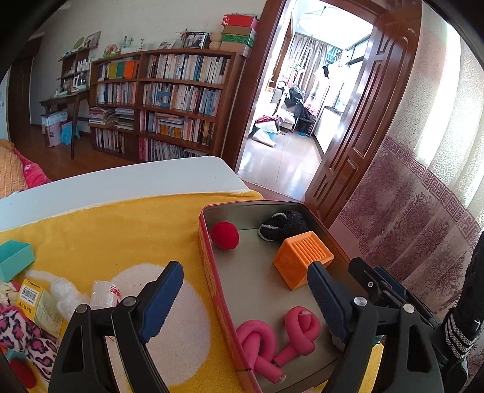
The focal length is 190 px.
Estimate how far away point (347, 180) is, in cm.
102.0
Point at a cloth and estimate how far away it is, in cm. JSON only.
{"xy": [106, 230], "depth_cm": 24.0}
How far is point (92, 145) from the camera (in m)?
1.614
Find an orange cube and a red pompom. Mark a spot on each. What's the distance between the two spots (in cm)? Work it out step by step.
Orange cube: at (302, 262), depth: about 21.4 cm
Red pompom: at (224, 235), depth: about 25.4 cm
Difference in the image plane: about 10.2 cm
Depth difference = 25.4 - 21.4 = 4.0 cm
Distance = sqrt(difference in the image plane^2 + depth difference^2) = sqrt(10.2^2 + 4.0^2) = 11.0 cm
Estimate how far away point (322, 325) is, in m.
0.201
